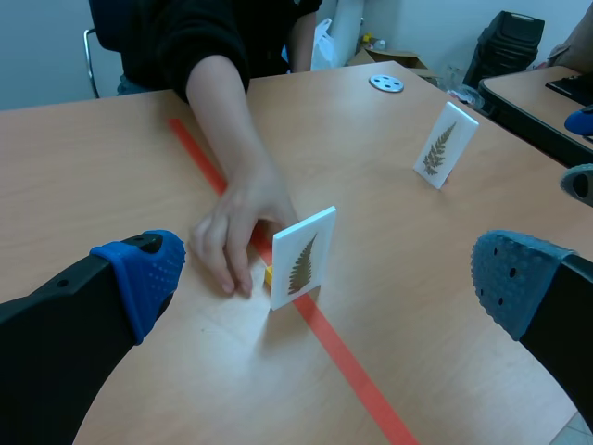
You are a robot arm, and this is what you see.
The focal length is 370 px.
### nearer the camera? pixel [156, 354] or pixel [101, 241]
pixel [156, 354]

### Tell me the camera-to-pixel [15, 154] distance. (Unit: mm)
448 mm

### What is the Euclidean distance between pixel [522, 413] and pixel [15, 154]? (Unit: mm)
625 mm

